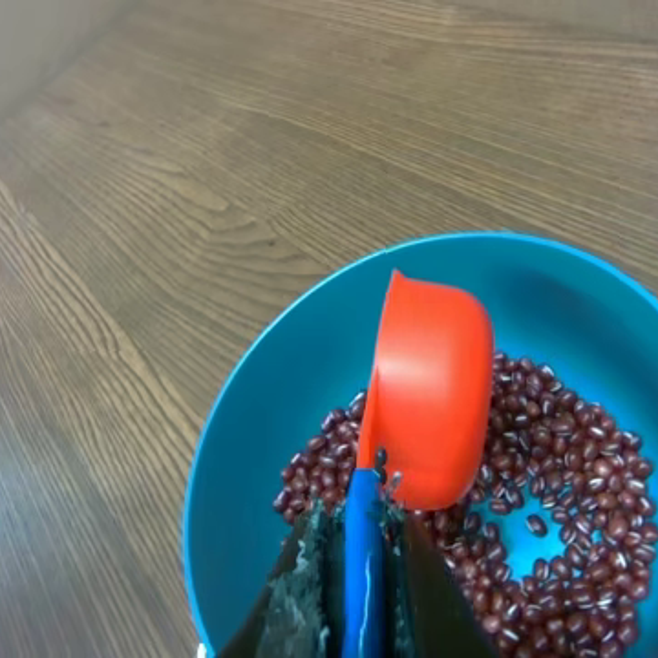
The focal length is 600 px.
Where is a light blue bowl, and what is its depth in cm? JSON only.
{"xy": [578, 318], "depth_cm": 21.6}
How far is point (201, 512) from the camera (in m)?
0.200
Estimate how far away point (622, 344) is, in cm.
20.3
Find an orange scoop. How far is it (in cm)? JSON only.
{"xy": [428, 399], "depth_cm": 13.7}
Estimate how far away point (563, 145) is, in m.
0.369
